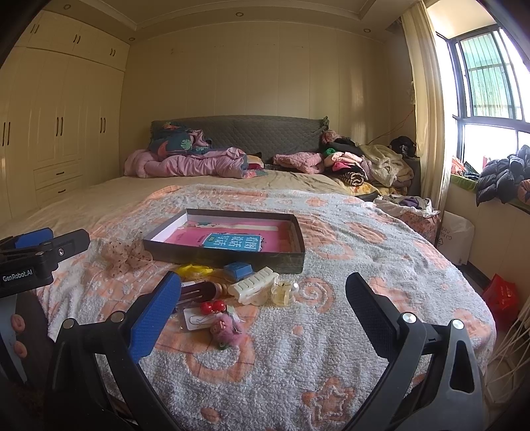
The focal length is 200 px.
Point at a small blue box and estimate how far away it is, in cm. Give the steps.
Pixel: (238, 271)
Edge pixels: (228, 275), (249, 264)
Span in the image = √((249 − 228)² + (275 − 264)²) = 24 px
Physical span ≈ 3.6 cm
Depth = focal length × physical span / span in the image = 200 × 3.6 / 24 = 30.0 cm
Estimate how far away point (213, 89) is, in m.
2.18
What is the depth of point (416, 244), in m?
0.43
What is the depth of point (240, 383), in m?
0.16
